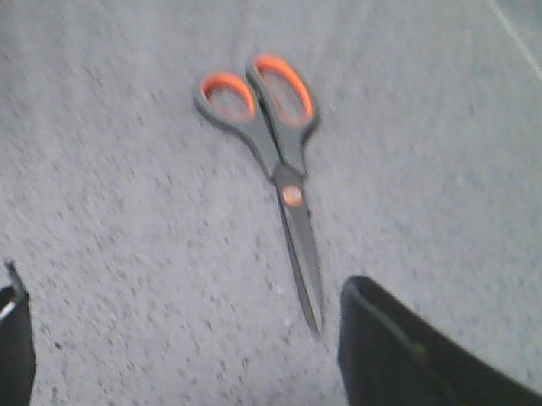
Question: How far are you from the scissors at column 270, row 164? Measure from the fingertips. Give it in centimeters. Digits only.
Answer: 24.0

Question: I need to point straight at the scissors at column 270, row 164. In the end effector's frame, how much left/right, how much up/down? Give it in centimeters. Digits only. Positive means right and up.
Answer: 5.3, -5.3

